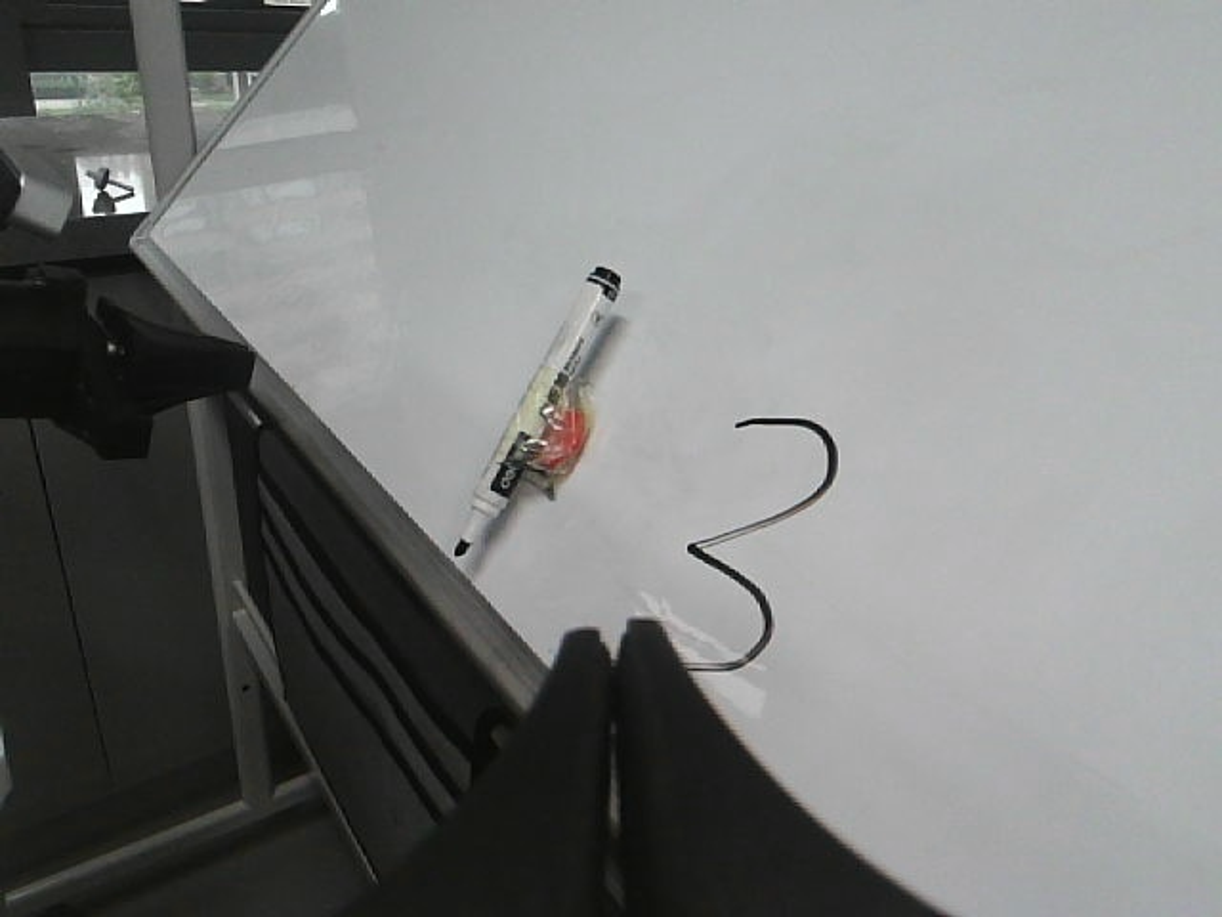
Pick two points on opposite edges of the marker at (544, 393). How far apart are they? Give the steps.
True span ≈ 13.8 cm
Edge pixels: (463, 554), (608, 270)
Span in the image = √((608 − 463)² + (554 − 270)²) = 319 px
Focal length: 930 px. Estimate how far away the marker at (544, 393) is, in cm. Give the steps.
Depth = focal length × true span ÷ span in the image = 930 × 13.8 ÷ 319 = 40.2 cm
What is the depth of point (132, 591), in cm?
113.4
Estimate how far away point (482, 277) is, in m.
0.509
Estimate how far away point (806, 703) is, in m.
0.298
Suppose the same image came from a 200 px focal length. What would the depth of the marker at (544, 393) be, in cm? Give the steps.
Depth = focal length × true span ÷ span in the image = 200 × 13.8 ÷ 319 = 8.7 cm
